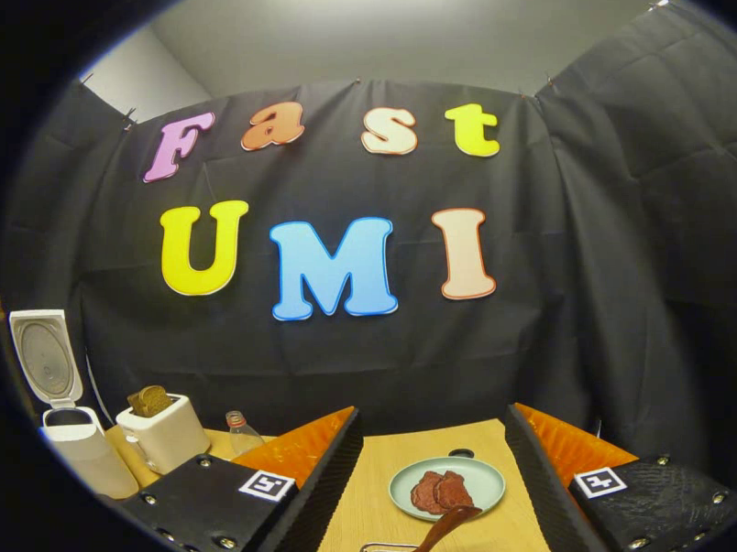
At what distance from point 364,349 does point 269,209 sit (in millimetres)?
541

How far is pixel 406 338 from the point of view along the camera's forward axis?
78.0cm

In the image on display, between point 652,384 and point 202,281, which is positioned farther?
point 202,281

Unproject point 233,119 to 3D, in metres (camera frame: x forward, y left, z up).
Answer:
(0.883, 0.554, 0.661)

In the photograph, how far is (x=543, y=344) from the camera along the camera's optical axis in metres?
0.75

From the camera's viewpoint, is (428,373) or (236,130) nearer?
(428,373)

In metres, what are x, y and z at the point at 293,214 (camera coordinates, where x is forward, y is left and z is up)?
(0.846, 0.227, 0.204)

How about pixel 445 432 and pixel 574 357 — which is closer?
pixel 445 432

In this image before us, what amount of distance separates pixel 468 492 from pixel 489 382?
17.64 inches

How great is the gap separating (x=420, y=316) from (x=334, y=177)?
540 mm

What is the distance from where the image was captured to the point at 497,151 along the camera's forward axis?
2.931 ft

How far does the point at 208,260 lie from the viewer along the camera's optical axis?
2.701 ft

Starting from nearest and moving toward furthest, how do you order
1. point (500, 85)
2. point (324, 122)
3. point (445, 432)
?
point (445, 432)
point (324, 122)
point (500, 85)

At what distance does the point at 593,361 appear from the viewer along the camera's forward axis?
0.59 m

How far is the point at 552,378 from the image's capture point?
2.267 ft

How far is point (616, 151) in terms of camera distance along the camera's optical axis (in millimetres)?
560

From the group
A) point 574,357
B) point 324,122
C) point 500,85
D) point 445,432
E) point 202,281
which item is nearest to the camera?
point 445,432

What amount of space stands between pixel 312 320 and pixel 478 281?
485mm

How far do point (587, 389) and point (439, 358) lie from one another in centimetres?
45.2

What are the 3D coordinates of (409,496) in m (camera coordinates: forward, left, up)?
(0.366, -0.041, -0.424)

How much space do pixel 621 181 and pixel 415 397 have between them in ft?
3.02

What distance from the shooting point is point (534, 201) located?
83.4 centimetres

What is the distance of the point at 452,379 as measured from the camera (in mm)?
752
